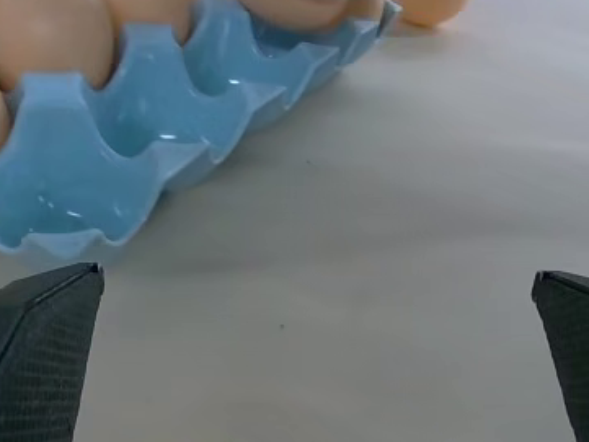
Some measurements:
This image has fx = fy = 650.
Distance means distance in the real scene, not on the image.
The distance of point (394, 101) from point (318, 322) is about 14.3 centimetres.
Along the camera's viewing axis, point (87, 137) is 18.4 centimetres out.
Comparing point (147, 268) with point (394, 101), the object at greater depth is point (394, 101).
The range from the camera to point (318, 322) is 18.2 centimetres.
Checking point (217, 10) against point (320, 315), the one with less depth is point (320, 315).
Along the camera's viewing axis, point (354, 119) is 27.3 centimetres out.
